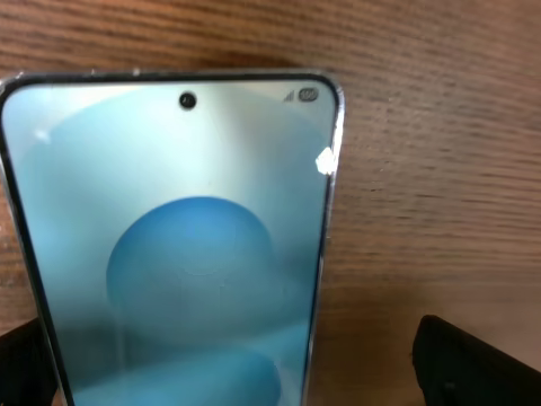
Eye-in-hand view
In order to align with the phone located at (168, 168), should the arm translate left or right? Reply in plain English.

The side of the gripper that the phone located at (168, 168) is on is the left.

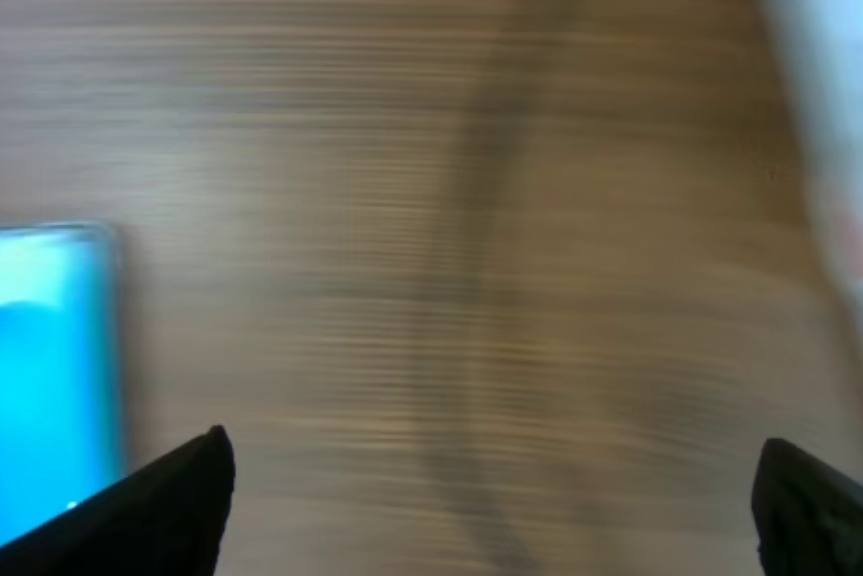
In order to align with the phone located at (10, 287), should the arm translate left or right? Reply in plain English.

The side of the gripper that the phone located at (10, 287) is on is the left.

